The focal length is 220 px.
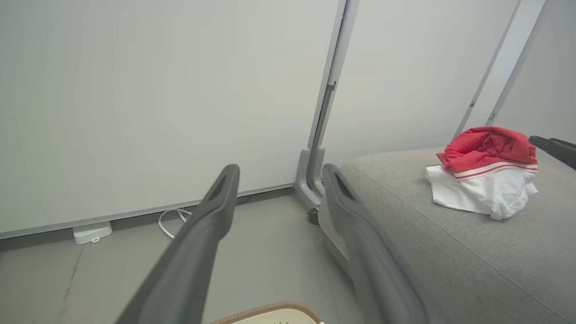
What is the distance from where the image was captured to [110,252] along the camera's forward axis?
59.8cm

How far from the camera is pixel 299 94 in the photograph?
73.9 cm

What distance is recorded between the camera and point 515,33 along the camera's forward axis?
3.317 ft

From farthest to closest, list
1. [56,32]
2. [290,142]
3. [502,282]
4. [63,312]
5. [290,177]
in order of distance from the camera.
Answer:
[290,177] > [290,142] > [63,312] > [56,32] > [502,282]

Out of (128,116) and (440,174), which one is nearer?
(440,174)

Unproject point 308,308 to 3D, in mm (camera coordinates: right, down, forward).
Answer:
(37, 284, 399)

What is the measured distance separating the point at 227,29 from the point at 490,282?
0.729 metres

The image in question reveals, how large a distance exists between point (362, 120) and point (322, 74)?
11.98 inches

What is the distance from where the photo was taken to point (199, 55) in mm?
545

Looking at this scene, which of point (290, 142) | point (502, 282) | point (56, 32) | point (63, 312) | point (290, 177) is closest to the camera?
point (502, 282)

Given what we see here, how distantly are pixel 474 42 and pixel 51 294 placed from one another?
5.833ft

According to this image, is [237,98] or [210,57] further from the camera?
[237,98]

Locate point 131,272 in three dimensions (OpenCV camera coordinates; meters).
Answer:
(-0.414, 0.309, 0.556)

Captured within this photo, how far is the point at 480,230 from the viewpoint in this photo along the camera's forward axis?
368mm

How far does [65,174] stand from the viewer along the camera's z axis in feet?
1.697

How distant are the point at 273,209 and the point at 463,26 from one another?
3.757 ft

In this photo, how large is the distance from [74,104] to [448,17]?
1284 millimetres

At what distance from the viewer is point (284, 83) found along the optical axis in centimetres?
69.1

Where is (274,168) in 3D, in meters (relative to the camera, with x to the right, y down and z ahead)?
(-0.054, 0.048, 0.834)

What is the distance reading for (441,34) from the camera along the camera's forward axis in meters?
0.893

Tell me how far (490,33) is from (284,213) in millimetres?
1335

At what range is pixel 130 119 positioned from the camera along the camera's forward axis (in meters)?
0.536

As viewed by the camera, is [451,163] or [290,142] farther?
[290,142]
